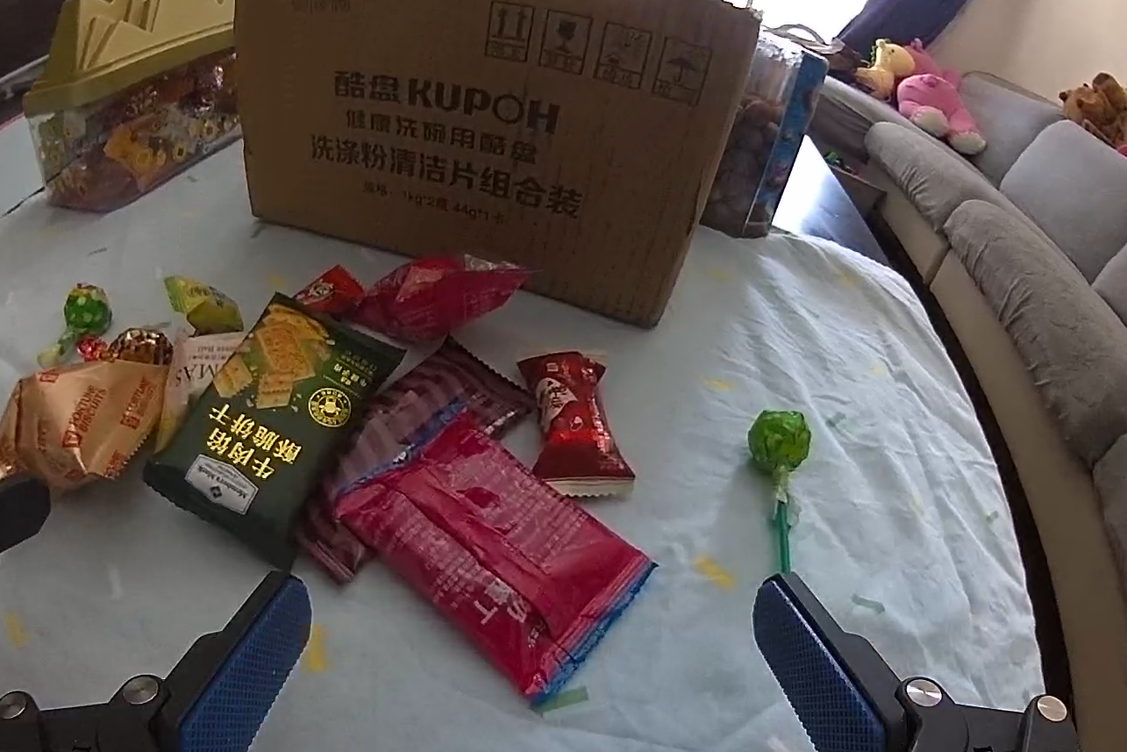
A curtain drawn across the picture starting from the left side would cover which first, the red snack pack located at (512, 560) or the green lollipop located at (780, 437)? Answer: the red snack pack
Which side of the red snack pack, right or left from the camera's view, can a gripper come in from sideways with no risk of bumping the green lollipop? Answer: left
